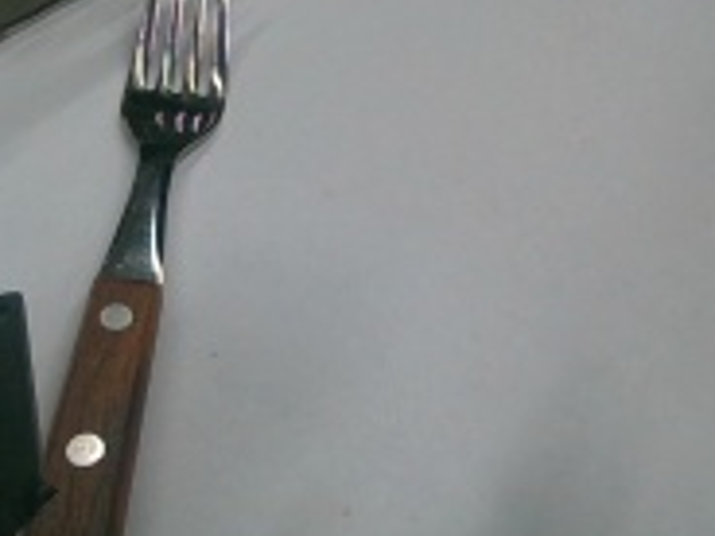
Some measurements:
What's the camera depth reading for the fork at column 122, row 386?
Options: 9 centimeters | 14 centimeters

14 centimeters

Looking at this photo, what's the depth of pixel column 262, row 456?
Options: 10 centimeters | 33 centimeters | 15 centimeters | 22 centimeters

15 centimeters

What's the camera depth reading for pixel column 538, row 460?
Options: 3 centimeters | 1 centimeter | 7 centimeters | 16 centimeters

16 centimeters

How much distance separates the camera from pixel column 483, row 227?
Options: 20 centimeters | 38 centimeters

20 centimeters

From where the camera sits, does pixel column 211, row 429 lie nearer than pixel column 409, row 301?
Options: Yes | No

Yes

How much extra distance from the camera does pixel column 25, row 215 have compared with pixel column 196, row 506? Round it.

4 centimeters.

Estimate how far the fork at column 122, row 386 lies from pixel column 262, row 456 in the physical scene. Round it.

3 centimeters.

